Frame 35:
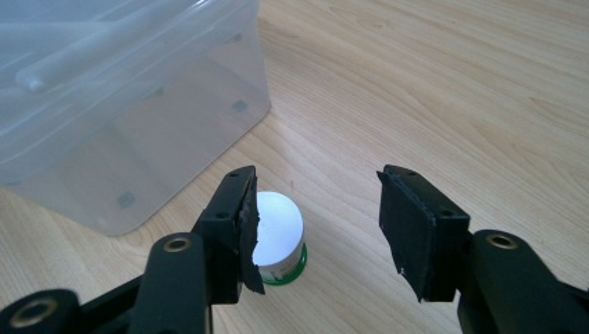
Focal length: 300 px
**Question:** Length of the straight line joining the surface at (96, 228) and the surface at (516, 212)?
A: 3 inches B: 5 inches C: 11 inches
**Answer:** C

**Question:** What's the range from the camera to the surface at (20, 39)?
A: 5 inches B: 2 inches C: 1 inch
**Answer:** A

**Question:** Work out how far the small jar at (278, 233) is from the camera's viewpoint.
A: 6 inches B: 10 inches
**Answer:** A

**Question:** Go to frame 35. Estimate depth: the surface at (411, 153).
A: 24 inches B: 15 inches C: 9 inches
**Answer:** C

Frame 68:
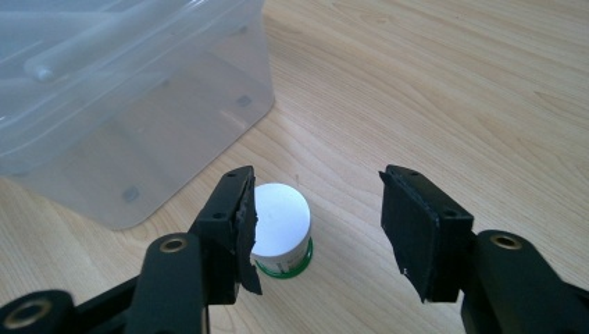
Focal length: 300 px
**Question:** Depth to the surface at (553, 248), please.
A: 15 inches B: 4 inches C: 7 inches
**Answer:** C

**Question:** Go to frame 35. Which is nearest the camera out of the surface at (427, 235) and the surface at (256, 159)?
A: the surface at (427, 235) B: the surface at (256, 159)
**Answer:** A

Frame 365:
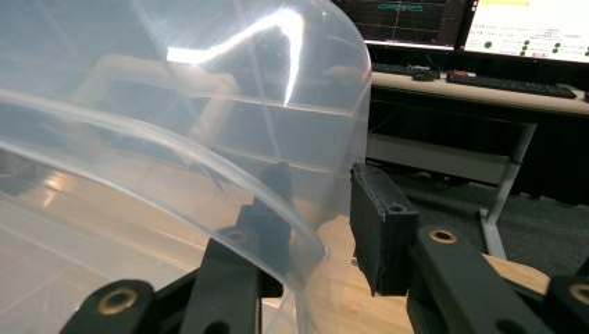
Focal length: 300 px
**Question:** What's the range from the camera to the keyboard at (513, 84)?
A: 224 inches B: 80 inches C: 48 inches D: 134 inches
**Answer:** C

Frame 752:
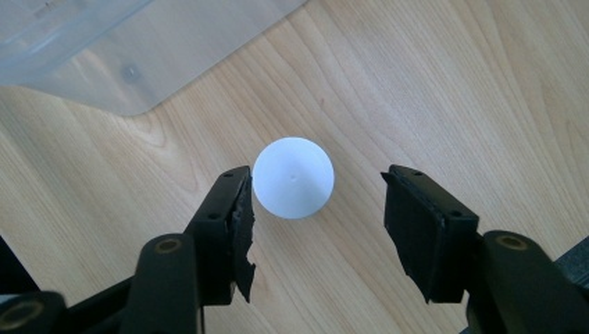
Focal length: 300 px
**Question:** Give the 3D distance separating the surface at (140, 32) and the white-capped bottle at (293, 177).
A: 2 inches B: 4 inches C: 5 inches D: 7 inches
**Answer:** B

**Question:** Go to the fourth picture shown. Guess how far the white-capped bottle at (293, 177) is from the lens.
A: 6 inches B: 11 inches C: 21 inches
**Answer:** A

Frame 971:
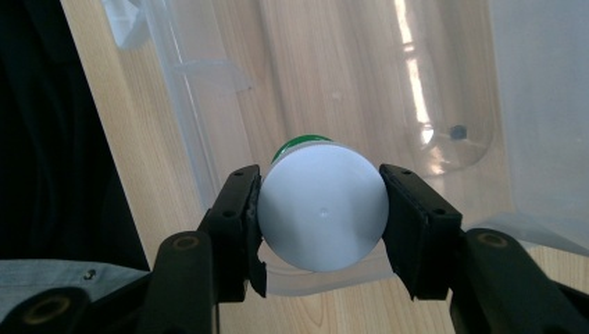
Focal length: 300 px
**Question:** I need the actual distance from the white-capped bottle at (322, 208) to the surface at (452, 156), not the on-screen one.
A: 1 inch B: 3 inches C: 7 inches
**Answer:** C

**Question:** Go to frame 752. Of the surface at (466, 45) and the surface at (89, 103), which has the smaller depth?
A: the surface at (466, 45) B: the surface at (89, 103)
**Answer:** B

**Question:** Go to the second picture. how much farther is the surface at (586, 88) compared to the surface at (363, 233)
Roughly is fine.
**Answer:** 2 inches

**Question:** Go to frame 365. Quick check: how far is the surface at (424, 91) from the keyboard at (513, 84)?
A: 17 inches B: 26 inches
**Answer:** A

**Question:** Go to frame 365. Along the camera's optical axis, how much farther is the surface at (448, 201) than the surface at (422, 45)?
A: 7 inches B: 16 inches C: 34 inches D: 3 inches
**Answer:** B

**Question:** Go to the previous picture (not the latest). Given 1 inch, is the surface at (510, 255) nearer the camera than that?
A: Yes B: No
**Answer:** B

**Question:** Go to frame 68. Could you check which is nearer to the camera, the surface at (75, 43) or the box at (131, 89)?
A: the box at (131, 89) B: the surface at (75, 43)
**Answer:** B

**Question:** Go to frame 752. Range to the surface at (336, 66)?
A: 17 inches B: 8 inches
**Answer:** B

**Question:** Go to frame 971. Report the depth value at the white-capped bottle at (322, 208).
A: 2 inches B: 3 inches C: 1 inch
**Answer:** B

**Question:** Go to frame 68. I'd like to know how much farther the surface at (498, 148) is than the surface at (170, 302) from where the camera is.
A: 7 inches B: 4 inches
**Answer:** A

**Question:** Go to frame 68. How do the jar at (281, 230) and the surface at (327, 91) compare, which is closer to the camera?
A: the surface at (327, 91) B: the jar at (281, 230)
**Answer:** B

